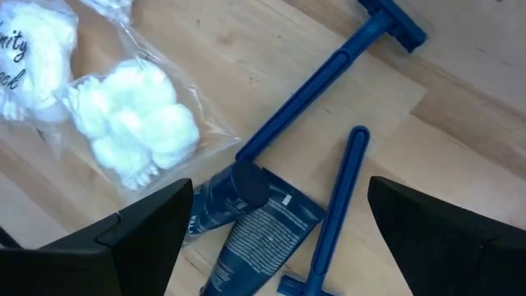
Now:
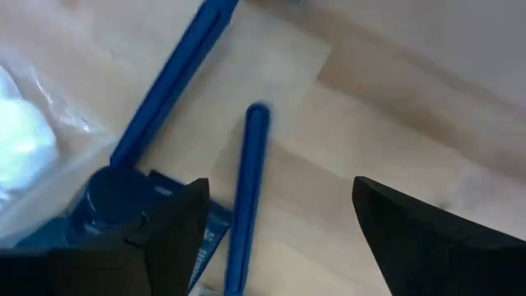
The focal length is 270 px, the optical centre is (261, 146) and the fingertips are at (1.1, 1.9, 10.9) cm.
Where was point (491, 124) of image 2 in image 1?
out of view
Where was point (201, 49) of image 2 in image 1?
[328, 82]
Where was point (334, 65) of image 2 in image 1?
[427, 104]
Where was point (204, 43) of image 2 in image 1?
[331, 78]
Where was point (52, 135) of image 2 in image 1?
[197, 133]
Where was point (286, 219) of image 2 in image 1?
[369, 222]
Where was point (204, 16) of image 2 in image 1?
[336, 60]
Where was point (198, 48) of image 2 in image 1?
[327, 83]
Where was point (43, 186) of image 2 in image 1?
[180, 169]
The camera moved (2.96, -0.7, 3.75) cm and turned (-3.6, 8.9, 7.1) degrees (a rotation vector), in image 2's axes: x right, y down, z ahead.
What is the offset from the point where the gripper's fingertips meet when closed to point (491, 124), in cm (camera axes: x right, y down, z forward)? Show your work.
Same point in image 1: out of view, so can't triangulate
Depth ≈ 10.2 cm
Right of the camera = (x − centre x) × depth ÷ focal length = (491 − 261) × 10.2 ÷ 270 = 8.7 cm
Down from the camera = (y − centre y) × depth ÷ focal length = (124 − 146) × 10.2 ÷ 270 = -0.8 cm
From the fingertips = (right, down, depth) − fingertips = (8.7, -0.8, 10.2) − (1.1, 1.9, 10.9) = (7.6, -2.7, -0.7) cm
Is that point where the fingertips would close? no
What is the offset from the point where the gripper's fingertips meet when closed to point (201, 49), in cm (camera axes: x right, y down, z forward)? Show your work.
Same point in image 1: (328, 82)
Lens distortion: small
Without the rotation = (328, 82) rotated by (3.6, -8.9, -7.1) degrees = (276, 60)
Parallax in x = 276 − 201 = 75 px
Pixels from centre = 276 − 261 = 15 px
Depth = (focal length × move right − pixels from centre × move ahead) ÷ parallax = (270 × 2.96 − 15 × 3.75) ÷ 75 = (799.2 − 56.25) ÷ 75 = 742.95 ÷ 75 = 9.9 cm
Right of the camera = (x − centre x) × depth ÷ focal length = (201 − 261) × 9.9 ÷ 270 = -2.2 cm
Down from the camera = (y − centre y) × depth ÷ focal length = (49 − 146) × 9.9 ÷ 270 = -3.6 cm
From the fingertips = (right, down, depth) − fingertips = (-2.2, -3.6, 9.9) − (1.1, 1.9, 10.9) = (-3.3, -5.5, -1.0) cm
Is that point where the fingertips would close? no
